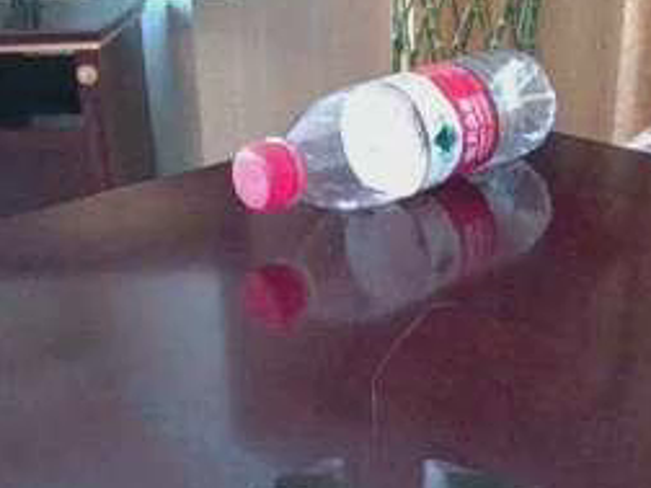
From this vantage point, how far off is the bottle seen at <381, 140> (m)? Depth: 0.511 metres.
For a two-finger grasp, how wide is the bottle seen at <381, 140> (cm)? Close to 5.9 centimetres.
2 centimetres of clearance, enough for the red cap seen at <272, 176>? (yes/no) No.
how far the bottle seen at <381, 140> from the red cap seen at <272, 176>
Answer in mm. Straight line: 71 millimetres.
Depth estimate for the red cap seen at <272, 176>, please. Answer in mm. About 467 millimetres from the camera.
